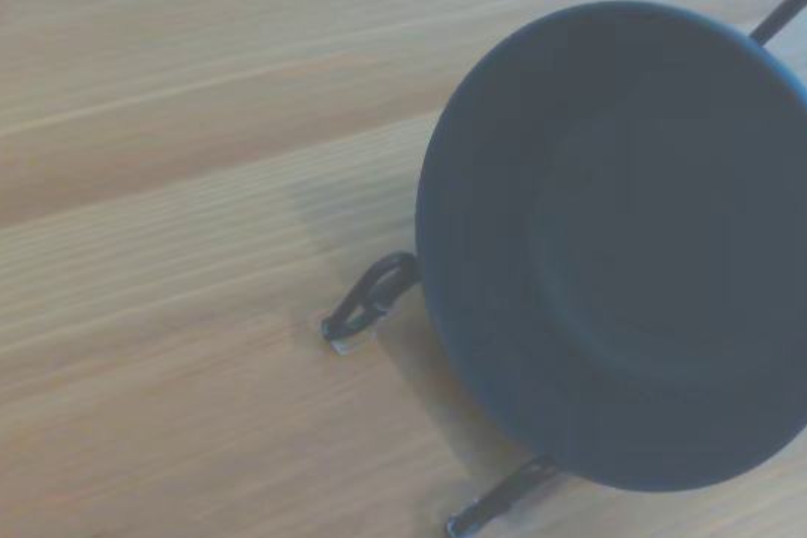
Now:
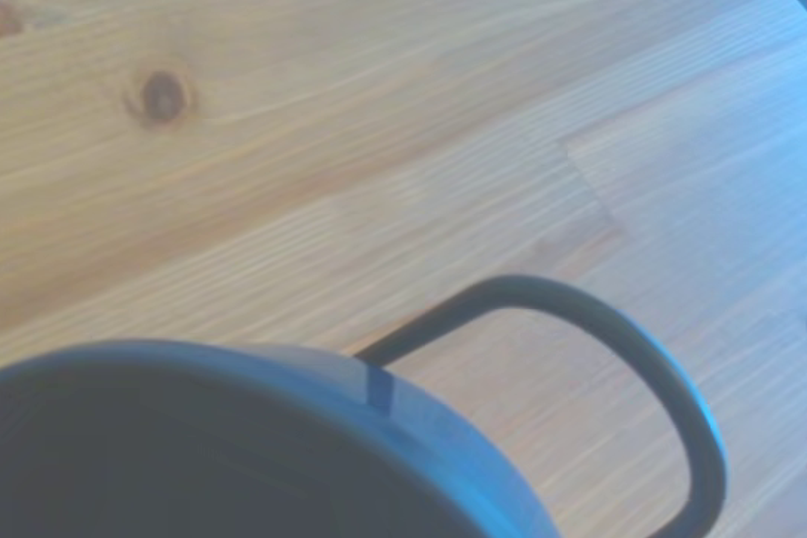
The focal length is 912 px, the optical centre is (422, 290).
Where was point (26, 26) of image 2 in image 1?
out of view
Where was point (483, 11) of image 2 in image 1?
out of view
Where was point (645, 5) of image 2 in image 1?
out of view
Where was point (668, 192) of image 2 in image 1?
out of view
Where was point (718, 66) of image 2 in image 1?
out of view
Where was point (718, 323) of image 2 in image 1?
out of view
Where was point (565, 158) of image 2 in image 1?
out of view
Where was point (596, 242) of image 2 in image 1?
out of view
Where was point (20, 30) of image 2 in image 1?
out of view
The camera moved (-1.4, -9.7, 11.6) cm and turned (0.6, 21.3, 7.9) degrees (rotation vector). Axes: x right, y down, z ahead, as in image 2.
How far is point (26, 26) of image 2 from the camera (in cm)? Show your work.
Match in image 1: out of view, so can't triangulate
Estimated depth ≈ 26.1 cm
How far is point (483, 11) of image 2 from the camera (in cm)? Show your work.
Match in image 1: out of view, so can't triangulate
Estimated depth ≈ 34.0 cm
